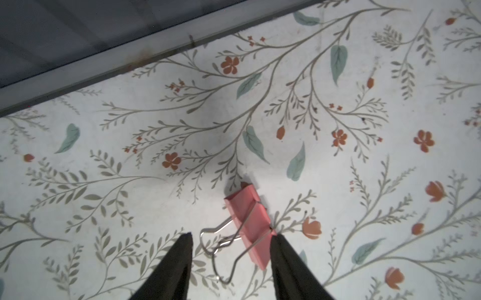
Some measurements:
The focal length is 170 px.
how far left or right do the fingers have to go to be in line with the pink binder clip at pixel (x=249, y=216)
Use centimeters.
1.2 centimeters to the right
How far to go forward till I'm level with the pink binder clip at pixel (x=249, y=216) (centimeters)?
3.3 centimeters
